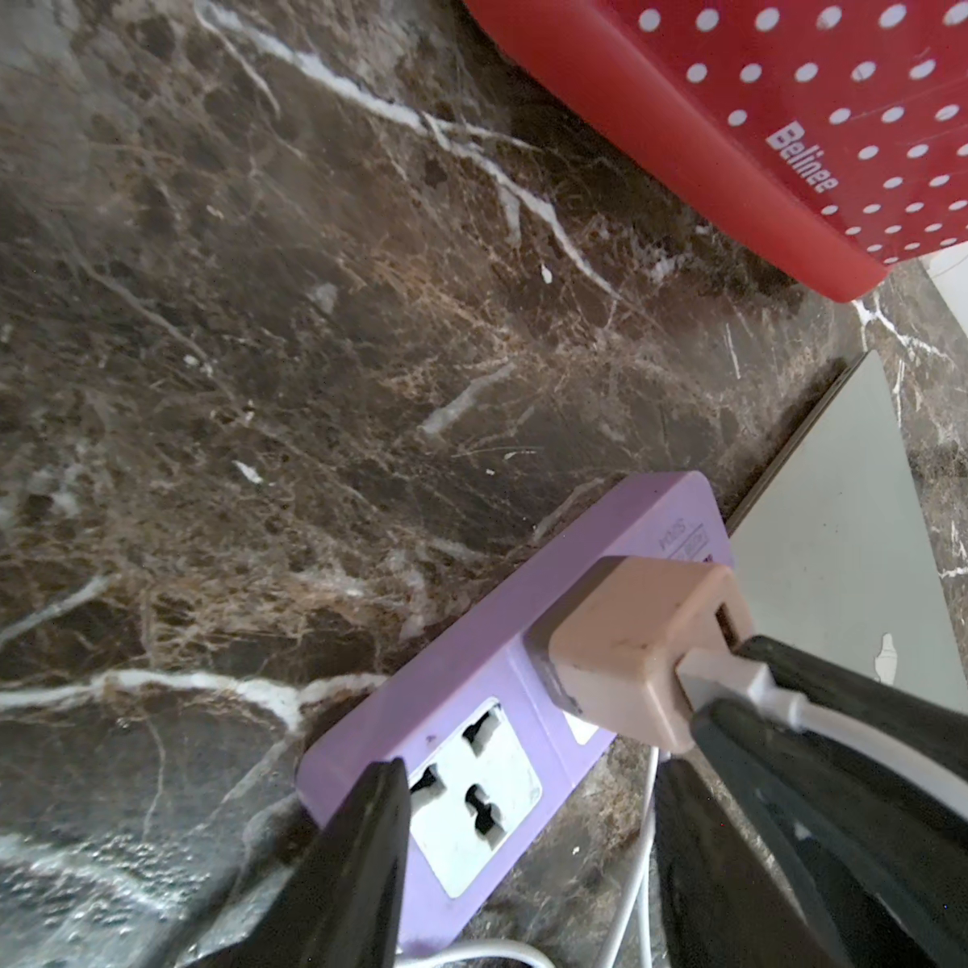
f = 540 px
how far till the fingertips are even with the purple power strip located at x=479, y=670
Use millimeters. Approximately 45mm.
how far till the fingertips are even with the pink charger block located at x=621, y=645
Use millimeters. Approximately 33mm.
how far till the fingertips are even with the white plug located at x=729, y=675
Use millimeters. Approximately 17mm.
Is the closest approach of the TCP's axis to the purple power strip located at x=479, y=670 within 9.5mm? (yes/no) No.
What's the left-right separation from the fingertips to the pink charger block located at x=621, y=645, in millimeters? Right 22mm.
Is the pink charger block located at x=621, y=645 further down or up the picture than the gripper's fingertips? Up.
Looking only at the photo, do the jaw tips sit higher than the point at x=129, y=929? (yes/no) Yes.
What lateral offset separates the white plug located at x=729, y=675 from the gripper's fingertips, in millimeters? Right 40mm.
